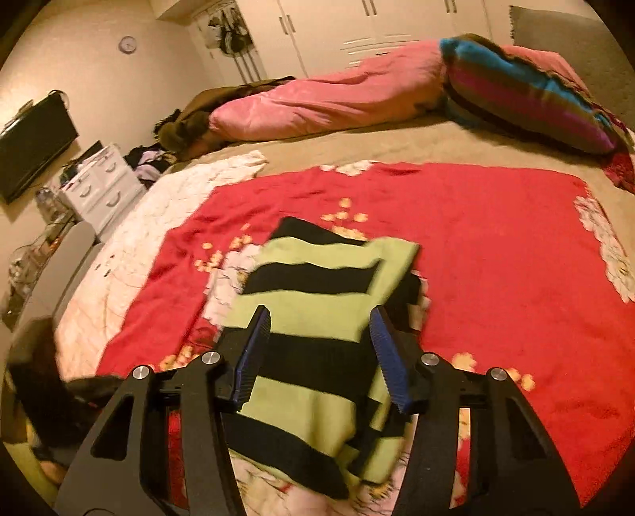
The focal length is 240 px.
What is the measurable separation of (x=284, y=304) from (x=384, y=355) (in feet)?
0.449

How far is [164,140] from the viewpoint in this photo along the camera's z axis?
2.772ft

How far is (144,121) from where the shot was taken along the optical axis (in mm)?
1640

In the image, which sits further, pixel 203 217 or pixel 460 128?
pixel 460 128

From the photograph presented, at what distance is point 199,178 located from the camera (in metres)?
0.727

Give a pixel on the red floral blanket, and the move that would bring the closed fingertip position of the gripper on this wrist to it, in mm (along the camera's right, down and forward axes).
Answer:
[496,258], offset (219, -30, 112)

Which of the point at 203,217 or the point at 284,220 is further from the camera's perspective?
the point at 203,217

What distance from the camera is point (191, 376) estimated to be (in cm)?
6.5

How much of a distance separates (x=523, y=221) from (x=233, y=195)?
0.545m

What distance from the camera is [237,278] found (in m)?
0.352

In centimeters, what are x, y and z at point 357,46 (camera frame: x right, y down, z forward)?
(38.3, -194.5, 166.7)

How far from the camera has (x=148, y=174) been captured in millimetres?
1410

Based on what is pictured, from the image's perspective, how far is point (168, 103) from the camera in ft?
6.231

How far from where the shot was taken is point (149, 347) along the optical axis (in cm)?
30.0

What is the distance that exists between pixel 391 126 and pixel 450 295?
0.545 meters

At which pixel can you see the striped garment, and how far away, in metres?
(318, 318), 0.199 metres

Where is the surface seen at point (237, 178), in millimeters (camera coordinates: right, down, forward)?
(-216, -203, 618)

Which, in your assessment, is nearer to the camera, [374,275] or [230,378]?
[230,378]

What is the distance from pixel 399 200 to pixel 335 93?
0.473 meters
